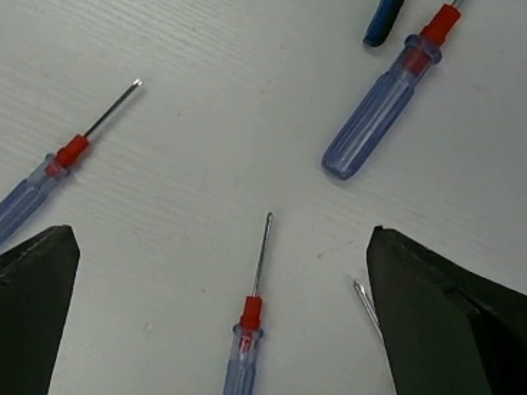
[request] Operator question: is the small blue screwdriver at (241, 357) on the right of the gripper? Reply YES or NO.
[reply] YES
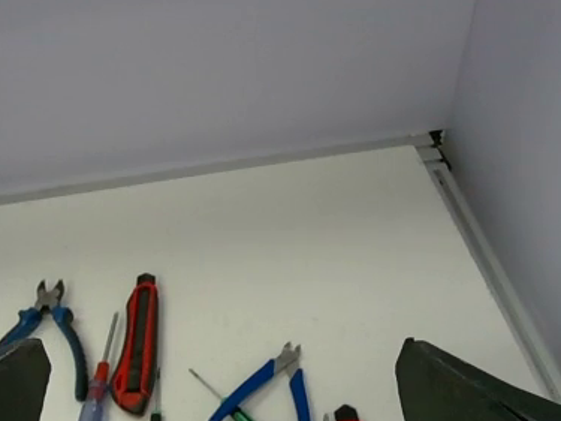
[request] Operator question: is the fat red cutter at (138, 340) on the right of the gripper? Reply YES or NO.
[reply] NO
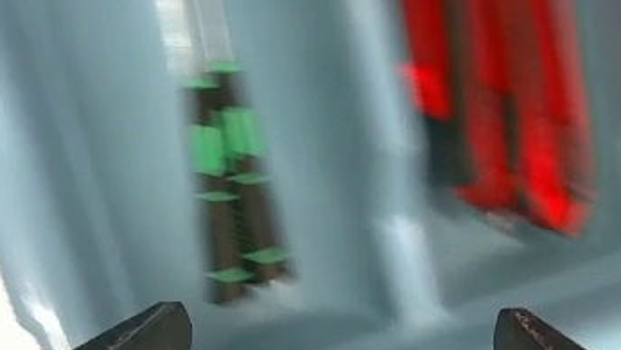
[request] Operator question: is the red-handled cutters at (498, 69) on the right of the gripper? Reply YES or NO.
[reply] YES
